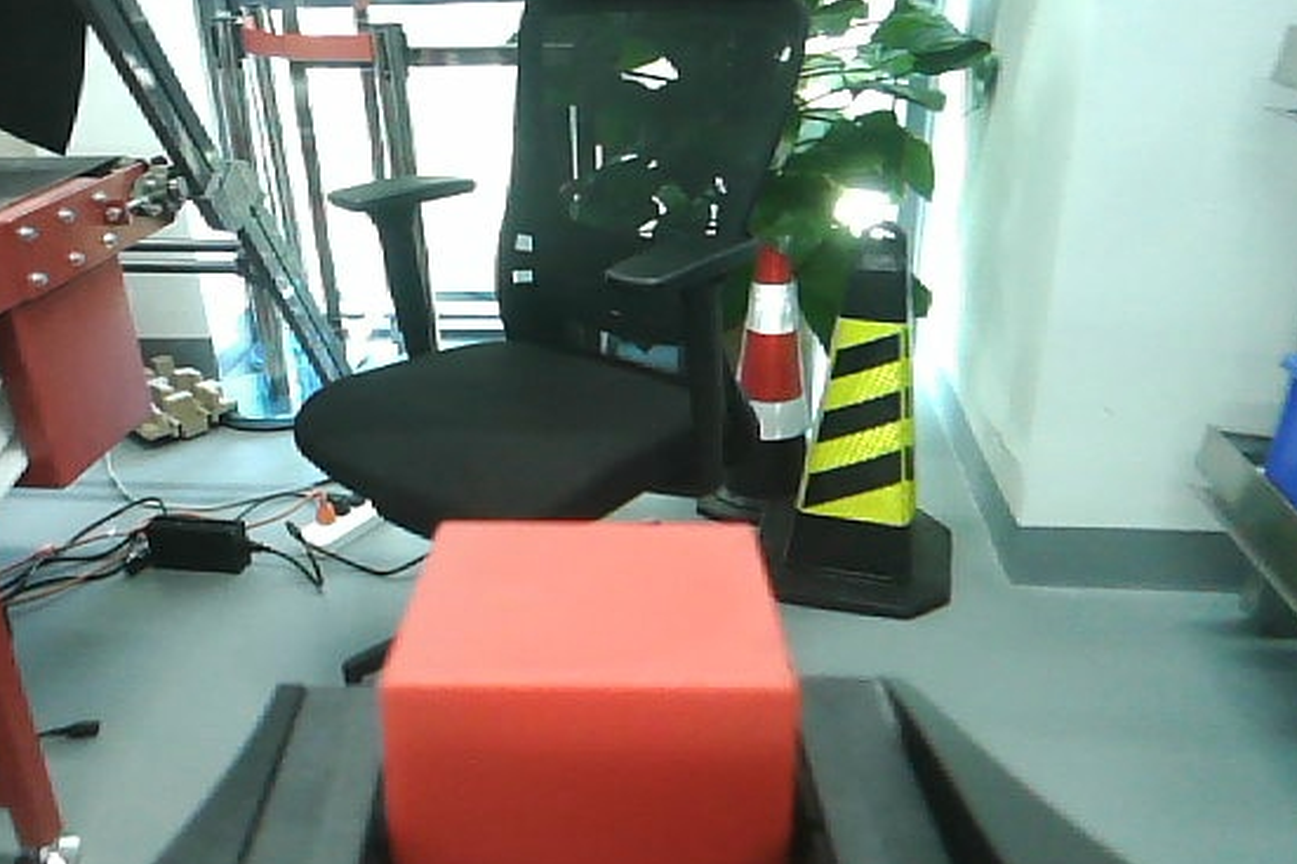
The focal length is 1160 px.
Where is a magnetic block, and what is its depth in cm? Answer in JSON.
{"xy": [589, 681], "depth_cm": 8.4}
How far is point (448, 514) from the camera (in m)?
1.34
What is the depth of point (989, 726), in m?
1.62
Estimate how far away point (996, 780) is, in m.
0.09
